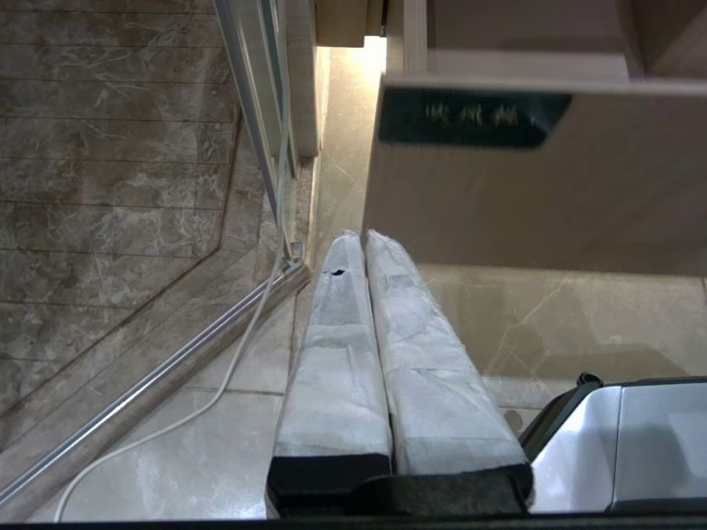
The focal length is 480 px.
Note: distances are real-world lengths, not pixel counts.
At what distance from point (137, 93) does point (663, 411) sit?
2.661ft

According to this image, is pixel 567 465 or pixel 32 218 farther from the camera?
pixel 32 218

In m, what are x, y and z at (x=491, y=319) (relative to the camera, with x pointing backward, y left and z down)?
(-0.663, -0.189, 0.077)

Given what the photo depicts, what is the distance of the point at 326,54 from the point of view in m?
0.625

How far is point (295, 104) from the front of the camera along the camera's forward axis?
58.6 cm

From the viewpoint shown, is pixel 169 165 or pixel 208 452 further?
pixel 169 165

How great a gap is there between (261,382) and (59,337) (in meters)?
0.270

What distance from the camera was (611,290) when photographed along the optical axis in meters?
0.685

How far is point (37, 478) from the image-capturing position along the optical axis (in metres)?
0.513

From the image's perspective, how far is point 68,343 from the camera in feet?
1.914

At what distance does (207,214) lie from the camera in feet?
2.235

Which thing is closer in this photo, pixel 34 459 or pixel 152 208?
pixel 34 459

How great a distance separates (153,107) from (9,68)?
27.4 centimetres

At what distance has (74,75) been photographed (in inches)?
30.12

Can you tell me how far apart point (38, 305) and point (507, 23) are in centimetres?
66.7

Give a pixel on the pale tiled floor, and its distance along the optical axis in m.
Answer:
(586,324), 0.665 m

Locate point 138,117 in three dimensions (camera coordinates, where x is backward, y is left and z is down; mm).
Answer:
(-740, 346, -236)

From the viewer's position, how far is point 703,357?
2.145 ft
